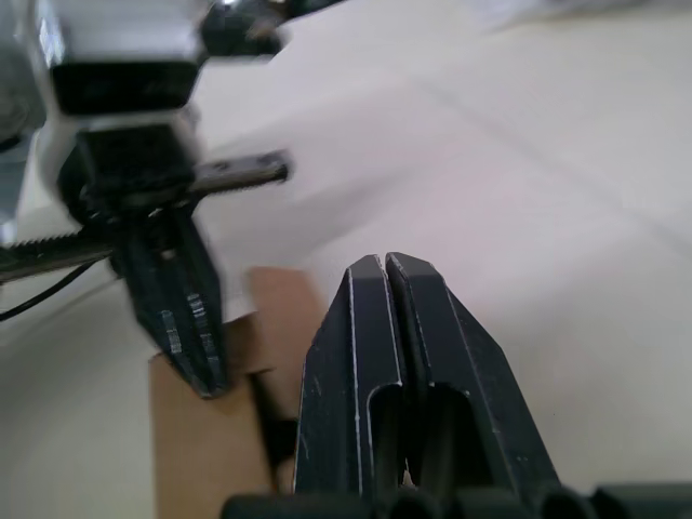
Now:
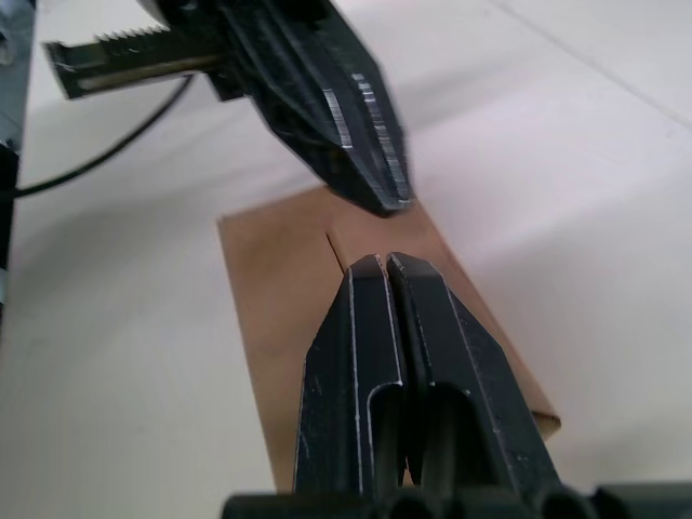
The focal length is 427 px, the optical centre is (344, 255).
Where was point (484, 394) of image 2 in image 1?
on the gripper
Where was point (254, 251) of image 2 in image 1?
[173, 393]
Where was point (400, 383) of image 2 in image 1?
on the gripper
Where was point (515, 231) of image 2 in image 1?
hidden
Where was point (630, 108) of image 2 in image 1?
[568, 195]
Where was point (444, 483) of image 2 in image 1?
on the gripper
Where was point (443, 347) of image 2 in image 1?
on the gripper
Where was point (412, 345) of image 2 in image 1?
on the gripper
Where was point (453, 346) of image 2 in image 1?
on the gripper
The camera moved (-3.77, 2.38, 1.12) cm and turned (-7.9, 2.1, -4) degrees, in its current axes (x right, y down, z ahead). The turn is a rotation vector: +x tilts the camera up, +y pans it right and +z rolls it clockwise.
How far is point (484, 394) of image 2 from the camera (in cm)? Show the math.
Match in image 1: it moves with the camera, so can't triangulate
Depth ≈ 6.0 cm
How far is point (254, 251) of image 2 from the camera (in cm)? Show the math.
Match in image 1: (173, 393)
Lens distortion: small
Corrected for the turn = (173, 393) rotated by (7.9, -2.1, 4) degrees = (153, 320)
Parallax in x = 153 − 254 = -101 px
Pixels from centre = 153 − 344 = -191 px
Depth = (focal length × move right − pixels from centre × move ahead) ÷ parallax = (427 × (-3.77) − (-191) × 1.12) ÷ (-101) = (-1609.79 − (-213.92)) ÷ (-101) = -1395.87 ÷ (-101) = 13.8 cm
